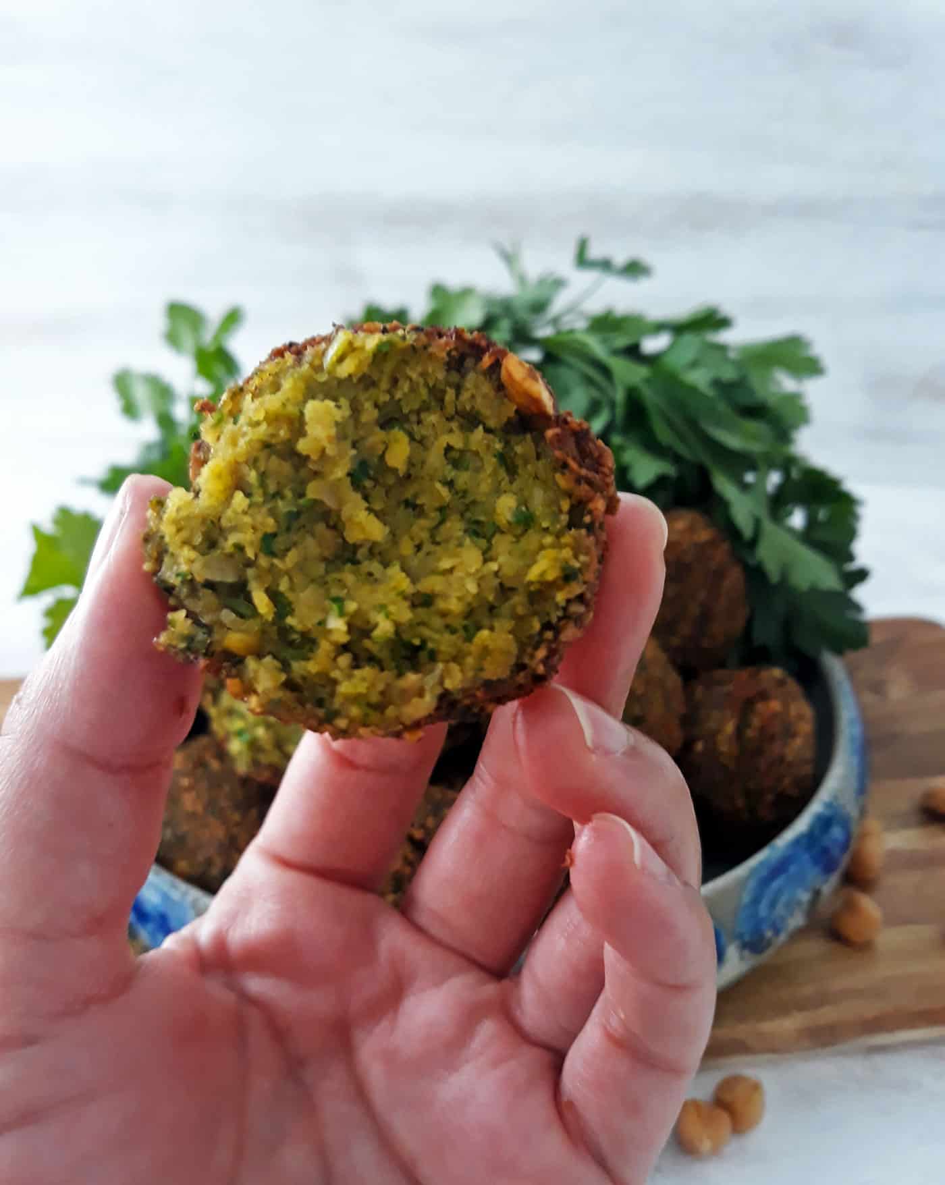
what depth is the bowl of falafel at (457, 619) at
Roughly is fine. Don't use digits. twelve inches
How far from the camera would you say the blue and white ceramic bowl at (730, 893) is? Roughly is fine. Don't use digits. seventeen inches
How far is point (630, 389) from me, looking through this camera? Roughly is fine. Don't use digits. twenty inches
Checking: how far is point (464, 406) from my camera right now? Roughly is fine. Don't use digits. thirteen inches
